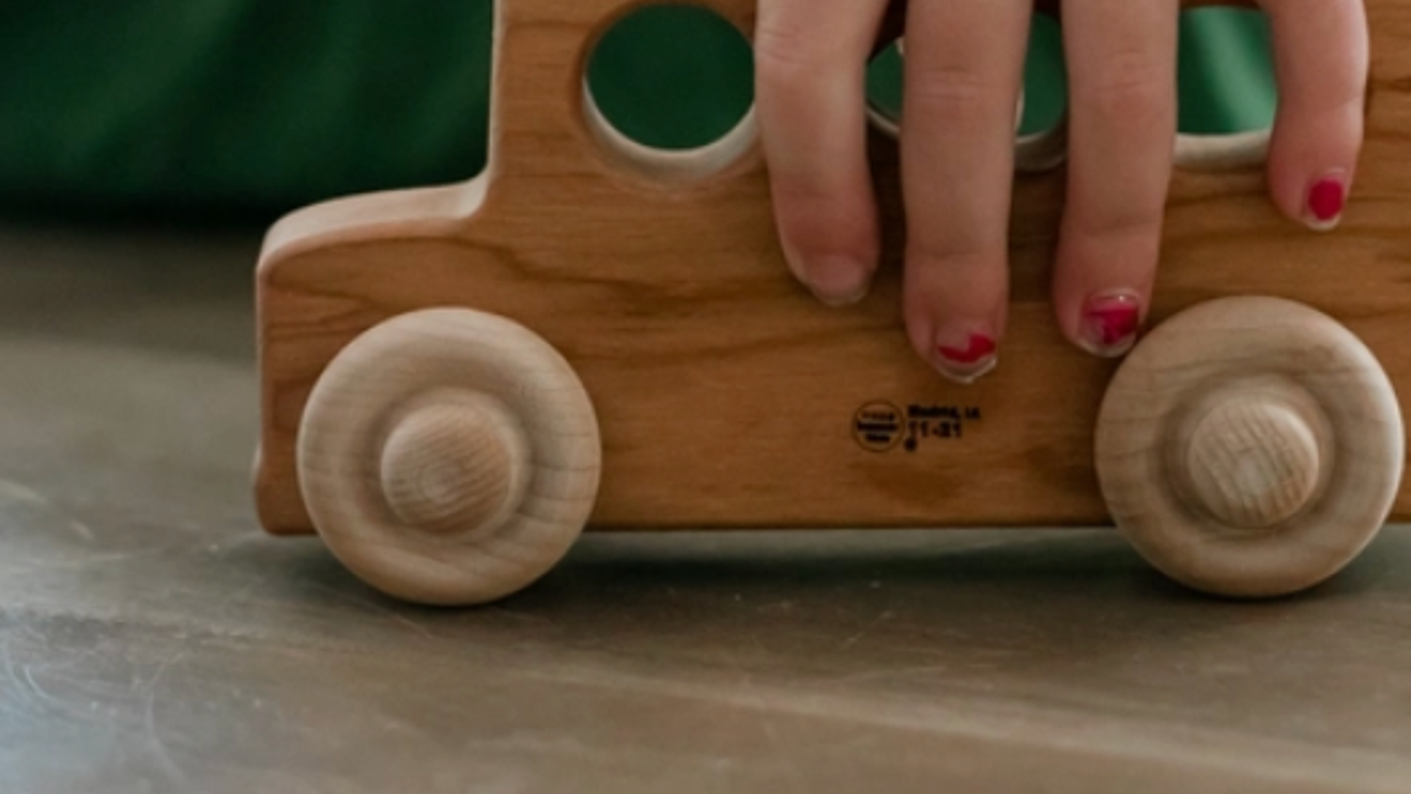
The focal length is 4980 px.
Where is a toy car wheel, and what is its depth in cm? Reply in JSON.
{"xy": [1250, 448], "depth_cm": 62.6}
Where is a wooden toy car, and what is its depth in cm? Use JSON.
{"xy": [803, 395], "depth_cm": 64.0}
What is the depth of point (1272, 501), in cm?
62.8
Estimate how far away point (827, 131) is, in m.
0.616
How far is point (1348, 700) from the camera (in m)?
0.597
